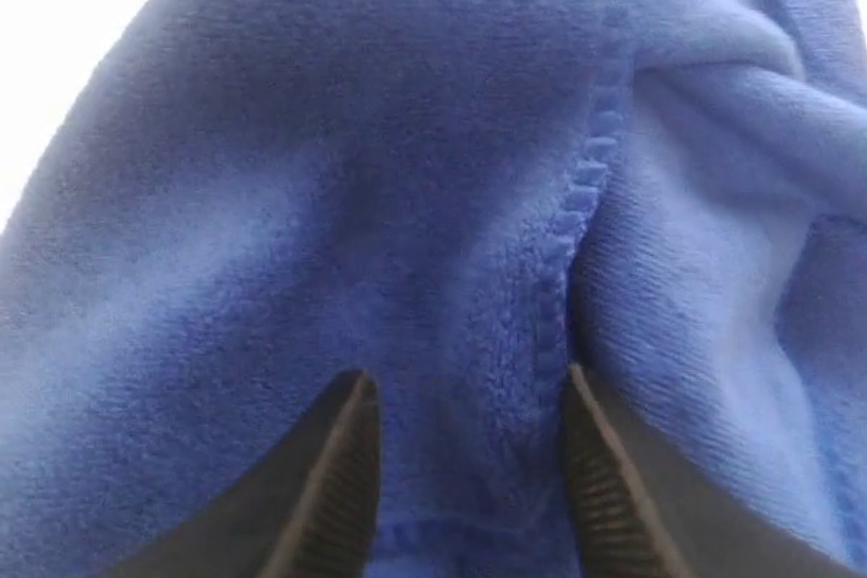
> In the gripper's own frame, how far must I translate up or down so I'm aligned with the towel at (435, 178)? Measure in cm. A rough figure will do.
Move 4 cm up.
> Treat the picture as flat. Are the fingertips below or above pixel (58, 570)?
The fingertips appear above pixel (58, 570) in the picture.
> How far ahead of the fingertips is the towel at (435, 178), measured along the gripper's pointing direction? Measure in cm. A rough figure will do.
2 cm ahead.
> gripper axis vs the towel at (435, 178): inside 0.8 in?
No.
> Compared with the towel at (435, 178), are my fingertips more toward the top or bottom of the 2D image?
The fingertips are nearer the bottom of the 2D image than the towel at (435, 178).
